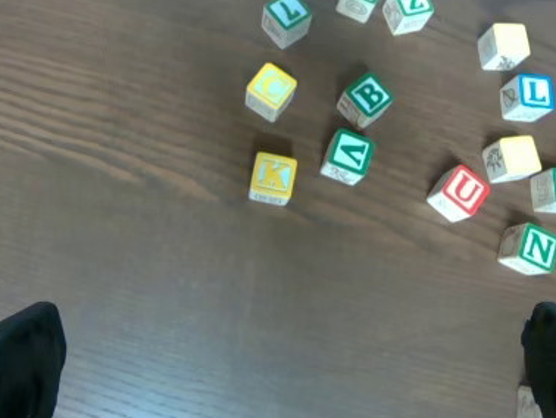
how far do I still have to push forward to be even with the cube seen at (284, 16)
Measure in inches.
Approximately 13.0 inches.
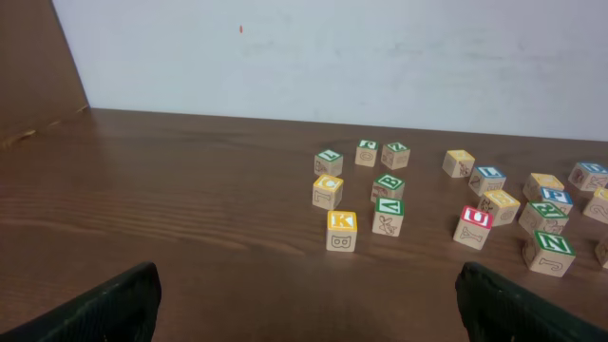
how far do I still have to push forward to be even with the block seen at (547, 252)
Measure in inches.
Approximately 6.2 inches.
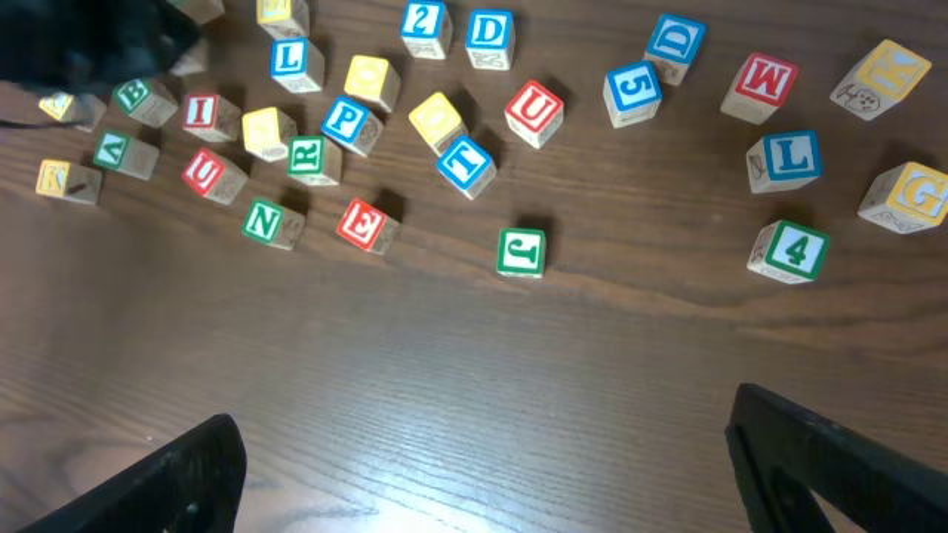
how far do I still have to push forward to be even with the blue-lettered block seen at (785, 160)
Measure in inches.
Approximately 8.9 inches.
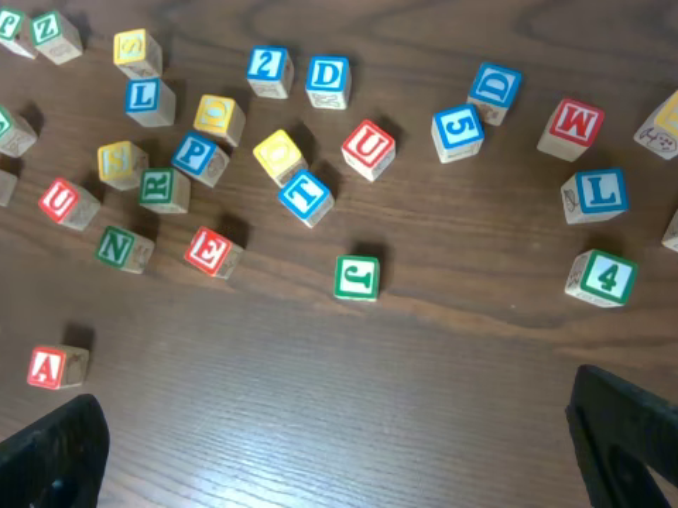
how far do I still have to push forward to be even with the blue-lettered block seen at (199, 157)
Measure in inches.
Approximately 11.6 inches.
